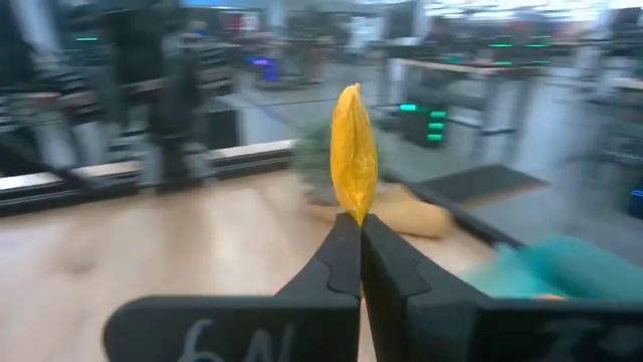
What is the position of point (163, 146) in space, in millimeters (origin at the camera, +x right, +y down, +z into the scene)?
(-274, -55, 564)

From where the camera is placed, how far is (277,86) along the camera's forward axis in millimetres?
4927

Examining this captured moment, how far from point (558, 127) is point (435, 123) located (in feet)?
4.33

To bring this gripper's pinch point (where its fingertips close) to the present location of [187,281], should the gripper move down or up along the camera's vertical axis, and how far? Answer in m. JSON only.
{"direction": "down", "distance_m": 0.102}

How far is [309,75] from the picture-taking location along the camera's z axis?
4.92 meters

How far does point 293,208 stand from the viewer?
539mm

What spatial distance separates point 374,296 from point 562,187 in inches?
129.14

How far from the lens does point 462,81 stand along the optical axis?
11.895ft

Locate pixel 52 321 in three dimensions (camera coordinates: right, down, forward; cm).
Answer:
(-26.5, 14.2, 31.8)

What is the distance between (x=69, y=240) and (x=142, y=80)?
253 mm

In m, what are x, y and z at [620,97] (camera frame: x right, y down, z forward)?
(2.782, -0.747, 2.983)

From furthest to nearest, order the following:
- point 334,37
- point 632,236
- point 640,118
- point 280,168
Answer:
1. point 334,37
2. point 640,118
3. point 632,236
4. point 280,168

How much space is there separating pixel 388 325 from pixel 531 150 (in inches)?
151.31

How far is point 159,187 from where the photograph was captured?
576 millimetres

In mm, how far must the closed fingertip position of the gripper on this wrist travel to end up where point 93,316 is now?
344

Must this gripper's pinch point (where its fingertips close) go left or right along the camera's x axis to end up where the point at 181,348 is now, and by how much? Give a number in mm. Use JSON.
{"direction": "left", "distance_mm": 26}

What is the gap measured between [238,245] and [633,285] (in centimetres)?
43.0

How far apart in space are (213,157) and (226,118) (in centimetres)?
187.7

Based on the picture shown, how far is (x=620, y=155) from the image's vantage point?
2784 millimetres

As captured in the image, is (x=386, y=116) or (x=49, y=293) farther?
(x=386, y=116)

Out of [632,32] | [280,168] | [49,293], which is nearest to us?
[49,293]

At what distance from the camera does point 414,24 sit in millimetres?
3851

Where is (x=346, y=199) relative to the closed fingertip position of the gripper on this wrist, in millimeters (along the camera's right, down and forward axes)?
(-2, -11, 3)

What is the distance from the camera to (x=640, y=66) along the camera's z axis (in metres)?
2.96

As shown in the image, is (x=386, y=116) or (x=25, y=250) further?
(x=386, y=116)

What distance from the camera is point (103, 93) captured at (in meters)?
0.35

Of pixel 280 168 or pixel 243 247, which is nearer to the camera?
pixel 243 247
